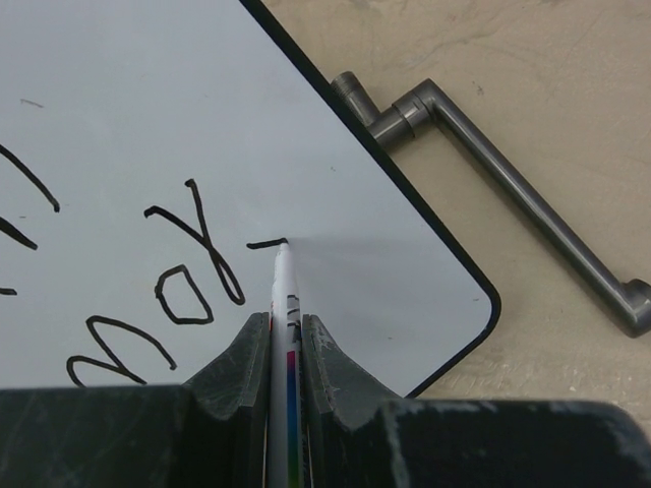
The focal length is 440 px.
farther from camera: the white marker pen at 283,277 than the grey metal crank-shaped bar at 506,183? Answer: no
